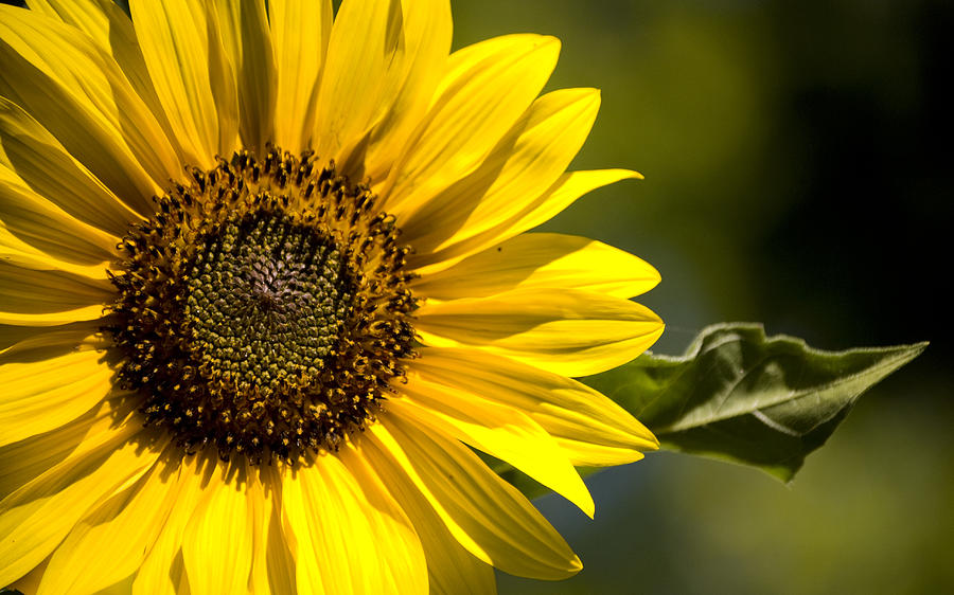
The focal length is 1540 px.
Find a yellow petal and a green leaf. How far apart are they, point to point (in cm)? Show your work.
Yellow petal: pixel (542, 269), depth ≈ 35.9 cm
Green leaf: pixel (749, 393), depth ≈ 38.0 cm
Difference in the image plane ≈ 6.0 cm
Depth difference = 38.0 − 35.9 = 2.1 cm
Total distance = √(difference in the image plane² + depth difference²) = √(6.0² + 2.1²) = 6.4 cm
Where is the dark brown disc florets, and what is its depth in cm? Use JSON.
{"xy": [264, 309], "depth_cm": 36.2}
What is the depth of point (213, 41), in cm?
33.7
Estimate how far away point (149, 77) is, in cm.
33.5
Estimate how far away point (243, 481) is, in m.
0.355
